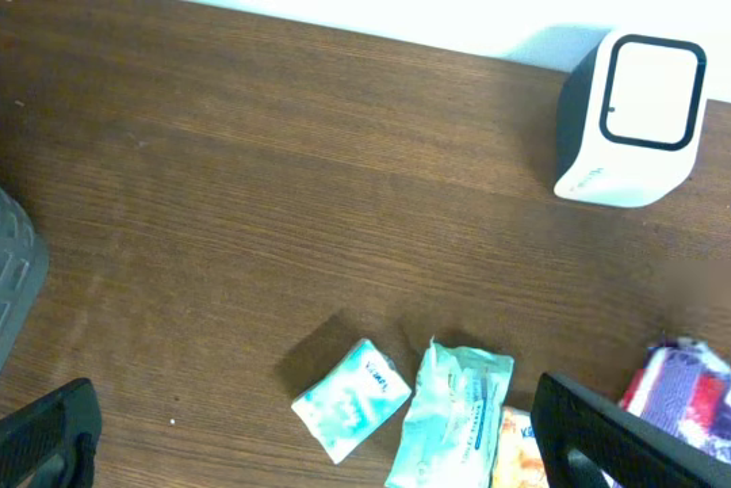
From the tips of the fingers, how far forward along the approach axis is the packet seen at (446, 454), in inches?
Roughly 5.3 in.
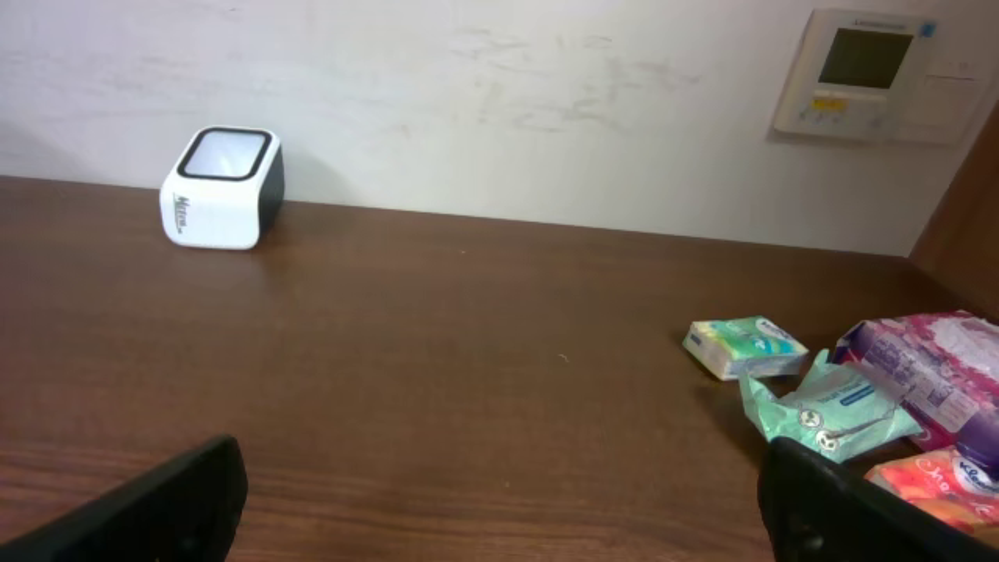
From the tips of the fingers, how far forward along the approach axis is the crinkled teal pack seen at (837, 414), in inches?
Roughly 7.0 in.
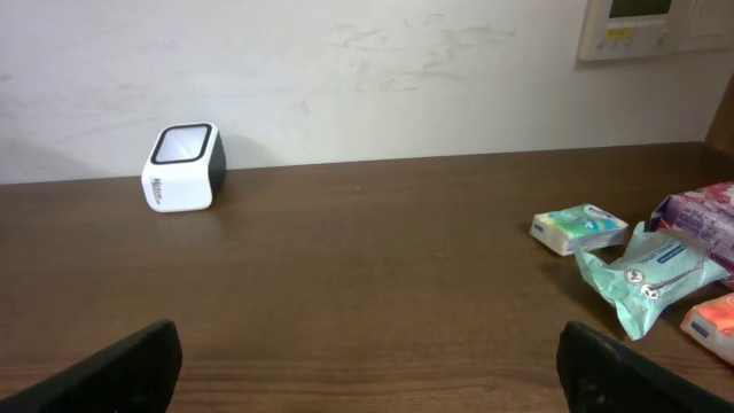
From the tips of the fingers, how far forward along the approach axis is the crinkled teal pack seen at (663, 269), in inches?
Roughly 7.0 in.
